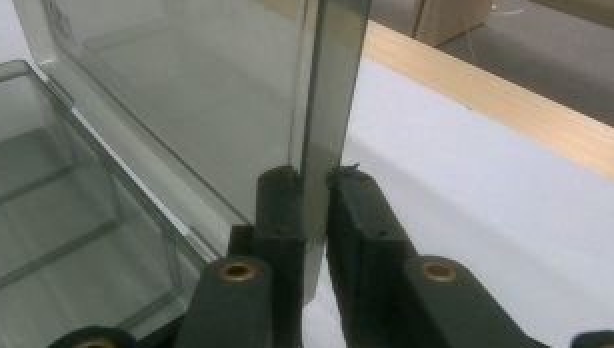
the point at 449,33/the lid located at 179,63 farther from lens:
point at 449,33
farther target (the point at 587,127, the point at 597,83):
point at 597,83
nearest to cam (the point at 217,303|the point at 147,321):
point at 217,303
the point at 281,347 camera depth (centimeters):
8.2
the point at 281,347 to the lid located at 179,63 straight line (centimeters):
10.1
